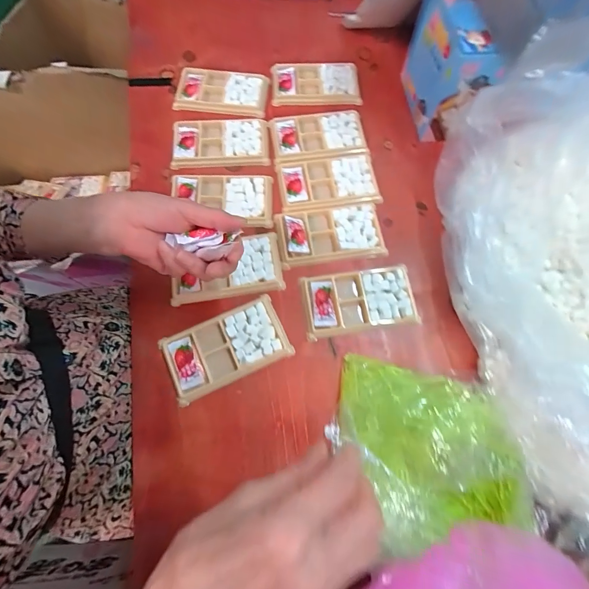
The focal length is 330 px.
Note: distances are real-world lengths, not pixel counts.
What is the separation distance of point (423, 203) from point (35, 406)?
1.614ft

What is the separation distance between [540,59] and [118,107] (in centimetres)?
71.7

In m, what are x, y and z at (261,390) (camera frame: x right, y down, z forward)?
(-0.037, 0.108, 0.374)

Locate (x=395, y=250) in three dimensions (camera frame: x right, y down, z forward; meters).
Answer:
(0.135, -0.059, 0.442)

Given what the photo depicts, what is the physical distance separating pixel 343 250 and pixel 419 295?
0.376 ft

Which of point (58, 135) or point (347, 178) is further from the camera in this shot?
point (58, 135)

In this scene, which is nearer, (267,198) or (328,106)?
(267,198)

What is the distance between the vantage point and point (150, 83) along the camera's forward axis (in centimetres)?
52.7

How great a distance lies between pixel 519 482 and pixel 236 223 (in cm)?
36.1

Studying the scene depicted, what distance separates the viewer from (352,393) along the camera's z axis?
0.360 metres

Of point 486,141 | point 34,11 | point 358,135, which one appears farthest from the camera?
point 34,11

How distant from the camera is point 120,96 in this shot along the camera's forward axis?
2.149ft

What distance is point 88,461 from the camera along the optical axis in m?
0.341

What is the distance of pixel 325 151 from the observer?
477 millimetres

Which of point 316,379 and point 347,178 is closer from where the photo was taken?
point 316,379

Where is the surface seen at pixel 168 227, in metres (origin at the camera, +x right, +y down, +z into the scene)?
(-0.113, -0.060, 0.298)

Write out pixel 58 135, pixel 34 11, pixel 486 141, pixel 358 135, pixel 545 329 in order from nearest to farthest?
pixel 545 329 → pixel 486 141 → pixel 358 135 → pixel 58 135 → pixel 34 11

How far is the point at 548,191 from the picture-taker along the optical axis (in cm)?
42.2

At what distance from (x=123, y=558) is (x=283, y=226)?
2.949 ft

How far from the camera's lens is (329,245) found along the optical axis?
0.423 m

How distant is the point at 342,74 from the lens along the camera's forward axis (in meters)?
0.535

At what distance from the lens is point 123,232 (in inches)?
11.35

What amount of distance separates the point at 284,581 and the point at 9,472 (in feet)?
0.697
